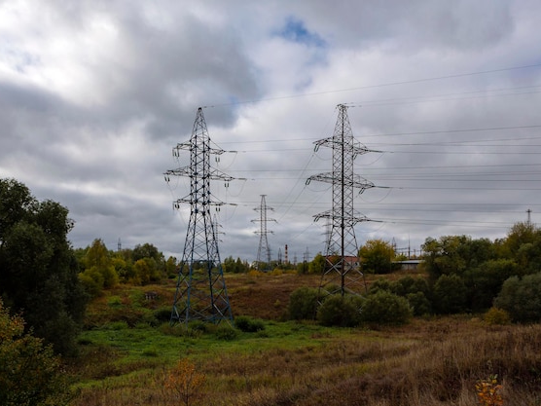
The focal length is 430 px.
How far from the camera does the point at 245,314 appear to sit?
52.2m

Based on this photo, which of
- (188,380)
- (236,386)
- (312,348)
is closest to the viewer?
(188,380)

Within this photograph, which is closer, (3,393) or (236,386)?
(3,393)

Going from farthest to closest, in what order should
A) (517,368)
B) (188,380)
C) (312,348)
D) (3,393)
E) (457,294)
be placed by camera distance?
1. (457,294)
2. (312,348)
3. (188,380)
4. (517,368)
5. (3,393)

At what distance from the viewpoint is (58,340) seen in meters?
28.0

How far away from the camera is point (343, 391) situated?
13481mm

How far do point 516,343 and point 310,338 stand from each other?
22069 millimetres

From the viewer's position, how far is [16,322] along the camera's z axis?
12134 millimetres

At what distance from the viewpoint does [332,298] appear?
44386 mm

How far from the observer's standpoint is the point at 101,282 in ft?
194

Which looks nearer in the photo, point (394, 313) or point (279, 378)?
point (279, 378)

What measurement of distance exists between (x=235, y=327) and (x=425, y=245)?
2962cm

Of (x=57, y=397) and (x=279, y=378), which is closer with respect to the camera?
(x=57, y=397)

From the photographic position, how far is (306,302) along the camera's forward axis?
47867 millimetres

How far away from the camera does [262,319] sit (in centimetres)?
4912

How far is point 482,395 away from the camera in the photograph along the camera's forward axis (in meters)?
7.35

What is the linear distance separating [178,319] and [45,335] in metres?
17.2

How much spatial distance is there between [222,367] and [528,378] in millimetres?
15457

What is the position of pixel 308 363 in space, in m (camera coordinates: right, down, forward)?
(2.07, 8.61, 22.84)

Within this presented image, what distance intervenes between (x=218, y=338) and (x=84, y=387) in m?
18.3

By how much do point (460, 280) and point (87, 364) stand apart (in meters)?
43.5

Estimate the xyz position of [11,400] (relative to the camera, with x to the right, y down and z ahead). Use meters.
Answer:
(-6.18, 4.71, 10.29)

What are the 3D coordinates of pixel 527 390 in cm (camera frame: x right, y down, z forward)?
(672, 490, 1101)
